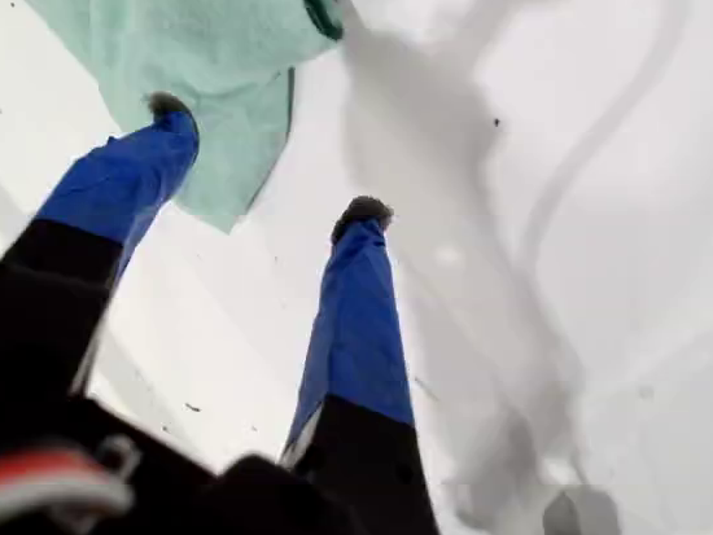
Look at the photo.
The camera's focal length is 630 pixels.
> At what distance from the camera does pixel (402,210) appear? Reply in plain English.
312 mm.
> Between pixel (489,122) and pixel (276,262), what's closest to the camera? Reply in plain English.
Pixel (489,122) is closest.
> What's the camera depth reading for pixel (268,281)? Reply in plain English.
About 355 mm from the camera.
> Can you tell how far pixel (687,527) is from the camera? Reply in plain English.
Its depth is about 293 mm.
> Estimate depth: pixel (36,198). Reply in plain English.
Its depth is about 399 mm.
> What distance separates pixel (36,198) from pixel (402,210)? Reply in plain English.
Close to 242 mm.
